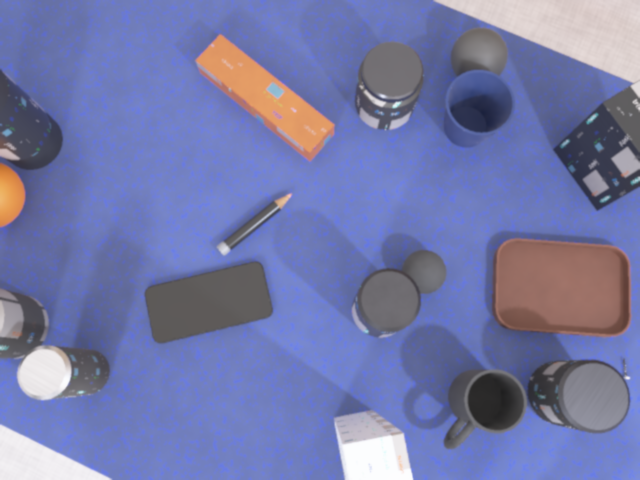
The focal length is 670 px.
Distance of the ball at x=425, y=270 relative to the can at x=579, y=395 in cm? I'd say 20.6 centimetres.
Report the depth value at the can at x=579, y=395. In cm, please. The can at x=579, y=395 sits about 67.7 centimetres away.
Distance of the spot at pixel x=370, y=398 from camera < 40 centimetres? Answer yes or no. No.
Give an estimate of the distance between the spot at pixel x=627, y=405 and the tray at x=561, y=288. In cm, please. Straight line: 17.1 centimetres.
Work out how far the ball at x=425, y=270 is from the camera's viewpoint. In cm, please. 76.0 centimetres.
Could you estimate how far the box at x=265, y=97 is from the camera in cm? About 81.6 centimetres.
